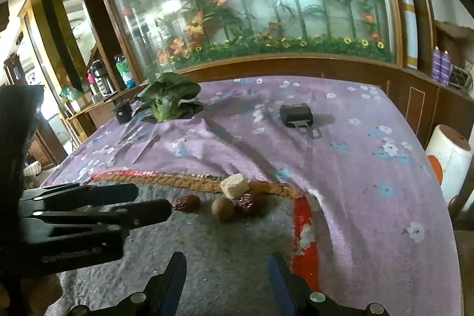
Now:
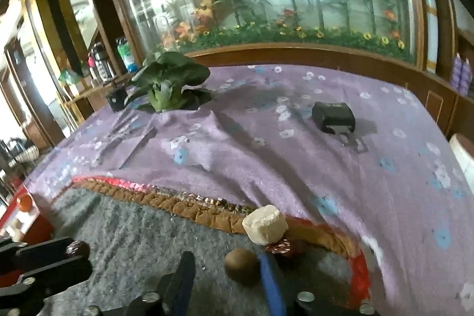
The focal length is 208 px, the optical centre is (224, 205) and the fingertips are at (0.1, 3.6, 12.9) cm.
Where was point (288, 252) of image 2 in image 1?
[250, 200]
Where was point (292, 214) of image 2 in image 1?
[256, 179]
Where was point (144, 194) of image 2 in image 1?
[154, 177]
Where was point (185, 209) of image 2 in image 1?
[183, 182]
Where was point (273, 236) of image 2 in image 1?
[237, 193]
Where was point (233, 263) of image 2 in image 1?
[217, 207]
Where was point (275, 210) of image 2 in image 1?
[242, 177]
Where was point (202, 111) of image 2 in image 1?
[195, 119]
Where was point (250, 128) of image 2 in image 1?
[232, 130]
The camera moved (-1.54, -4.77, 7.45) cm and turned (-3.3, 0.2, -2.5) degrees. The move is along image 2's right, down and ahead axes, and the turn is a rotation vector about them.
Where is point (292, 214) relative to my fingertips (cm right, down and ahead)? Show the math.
In image 1: (256, 179)
Lens distortion: small
With the camera's turn undone = (256, 179) rotated by (3.3, -0.2, 2.5) degrees = (257, 168)
Shift in y = 168 - 214 = -46 px
Pixels from centre = 168 - 205 = -37 px
Depth = (focal length × move down - pixels from centre × move ahead) / shift = (208 × (-4.77) - (-37) × 7.45) / (-46) = (-992.16 - (-275.65)) / (-46) = -716.51 / (-46) = 15.6 cm
Right of the camera ≈ 5.3 cm
Down from the camera ≈ 0.7 cm
Offset = (right, down, depth) - fingertips = (5.3, 0.7, 15.6) - (0.1, 3.6, 12.9) = (5.2, -2.9, 2.7) cm
Between the fingers? no
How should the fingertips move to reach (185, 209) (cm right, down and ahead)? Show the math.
In image 1: (183, 182)
Lens distortion: small
With the camera's turn undone = (183, 182) rotated by (3.3, -0.2, 2.5) degrees = (183, 168)
Shift in y = 168 - 209 = -41 px
Pixels from centre = 168 - 205 = -37 px
Depth = (focal length × move down - pixels from centre × move ahead) / shift = (208 × (-4.77) - (-37) × 7.45) / (-41) = (-992.16 - (-275.65)) / (-41) = -716.51 / (-41) = 17.5 cm
Right of the camera = (x - centre x) × depth / focal length = (185 - 224) × 17.5 / 208 = -3.3 cm
Down from the camera = (y - centre y) × depth / focal length = (209 - 205) × 17.5 / 208 = 0.3 cm
Offset = (right, down, depth) - fingertips = (-3.3, 0.3, 17.5) - (0.1, 3.6, 12.9) = (-3.4, -3.3, 4.6) cm
Between the fingers? no
